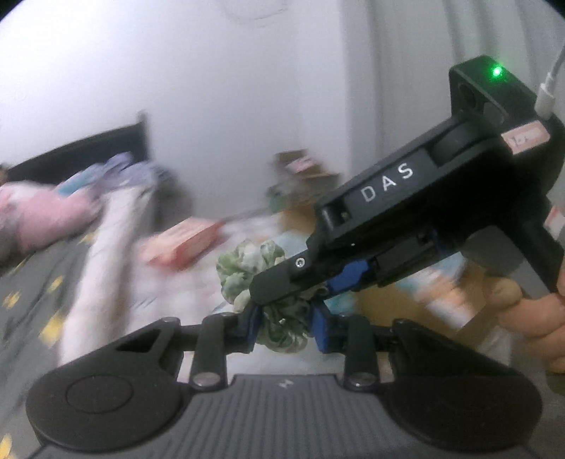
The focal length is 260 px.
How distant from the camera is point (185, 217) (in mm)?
2021

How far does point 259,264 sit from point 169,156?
6.446 feet

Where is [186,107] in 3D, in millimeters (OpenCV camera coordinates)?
(-739, -997, 1713)

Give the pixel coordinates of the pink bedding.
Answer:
(39,215)

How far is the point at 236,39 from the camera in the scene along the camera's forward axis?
1617 mm

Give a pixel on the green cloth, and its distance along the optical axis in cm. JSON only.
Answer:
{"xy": [247, 263], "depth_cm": 15.7}

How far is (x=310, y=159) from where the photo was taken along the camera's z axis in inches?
84.02

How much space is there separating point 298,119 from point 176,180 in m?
1.13

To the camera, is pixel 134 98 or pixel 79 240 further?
pixel 134 98

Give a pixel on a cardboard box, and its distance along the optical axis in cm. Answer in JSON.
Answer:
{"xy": [304, 170], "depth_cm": 190.1}

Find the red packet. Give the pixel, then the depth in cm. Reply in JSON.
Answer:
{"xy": [184, 244], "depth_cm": 55.8}

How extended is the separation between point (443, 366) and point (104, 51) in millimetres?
2388

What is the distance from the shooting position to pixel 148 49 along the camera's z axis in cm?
140.8

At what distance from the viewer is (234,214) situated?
7.133 feet

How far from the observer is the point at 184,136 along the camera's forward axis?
1790 mm

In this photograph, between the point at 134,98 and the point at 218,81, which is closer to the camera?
the point at 134,98

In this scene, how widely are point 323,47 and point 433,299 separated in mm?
1963

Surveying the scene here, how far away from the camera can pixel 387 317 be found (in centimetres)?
27.7

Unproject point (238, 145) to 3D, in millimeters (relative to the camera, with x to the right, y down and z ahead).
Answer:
(-370, -741, 1978)

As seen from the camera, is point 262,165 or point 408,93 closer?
point 408,93

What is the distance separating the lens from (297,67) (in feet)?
6.21
